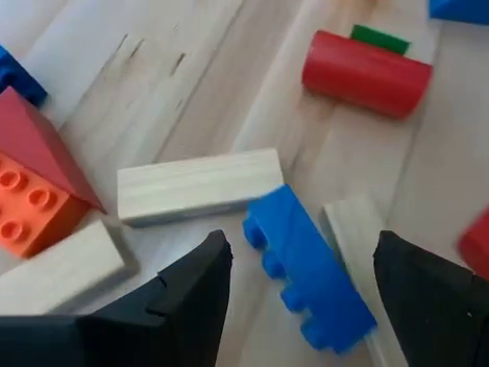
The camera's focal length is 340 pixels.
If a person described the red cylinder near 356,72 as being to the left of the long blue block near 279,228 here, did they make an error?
yes
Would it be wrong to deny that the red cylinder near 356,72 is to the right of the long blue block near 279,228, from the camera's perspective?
yes
